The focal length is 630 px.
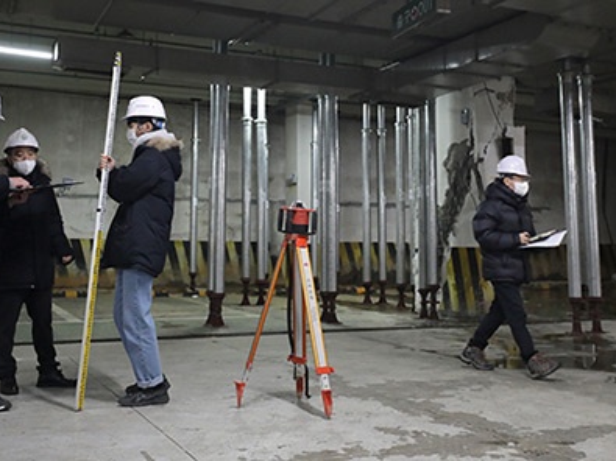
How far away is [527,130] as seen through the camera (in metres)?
15.9

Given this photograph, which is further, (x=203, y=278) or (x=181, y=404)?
(x=203, y=278)

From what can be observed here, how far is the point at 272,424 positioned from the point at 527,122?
1382 cm

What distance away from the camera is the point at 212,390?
3.82 m

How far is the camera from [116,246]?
11.0ft

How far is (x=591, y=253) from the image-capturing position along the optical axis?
6.83m

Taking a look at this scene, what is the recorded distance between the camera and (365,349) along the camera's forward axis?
5510mm

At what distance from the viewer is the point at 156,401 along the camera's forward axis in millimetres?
3393

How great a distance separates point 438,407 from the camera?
3461 mm

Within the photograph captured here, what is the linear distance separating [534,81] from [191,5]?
22.7 feet

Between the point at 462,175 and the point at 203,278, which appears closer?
the point at 462,175

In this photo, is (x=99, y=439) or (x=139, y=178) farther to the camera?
(x=139, y=178)

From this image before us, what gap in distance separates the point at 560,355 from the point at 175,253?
29.1ft

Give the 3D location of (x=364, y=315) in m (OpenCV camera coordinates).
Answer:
(0.74, 1.13, 8.33)

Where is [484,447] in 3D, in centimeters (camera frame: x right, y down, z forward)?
(76, 94, 273)

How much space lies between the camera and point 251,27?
692 cm

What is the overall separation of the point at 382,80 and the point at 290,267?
474 cm

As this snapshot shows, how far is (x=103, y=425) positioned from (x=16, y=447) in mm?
435

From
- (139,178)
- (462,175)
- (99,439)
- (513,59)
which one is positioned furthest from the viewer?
(462,175)

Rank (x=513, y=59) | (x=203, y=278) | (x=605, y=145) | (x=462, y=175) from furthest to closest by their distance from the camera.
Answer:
(x=605, y=145)
(x=203, y=278)
(x=462, y=175)
(x=513, y=59)

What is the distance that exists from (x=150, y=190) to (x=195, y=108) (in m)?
9.20

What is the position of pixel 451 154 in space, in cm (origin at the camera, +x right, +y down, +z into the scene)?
(191, -101, 843)

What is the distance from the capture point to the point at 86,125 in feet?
40.4
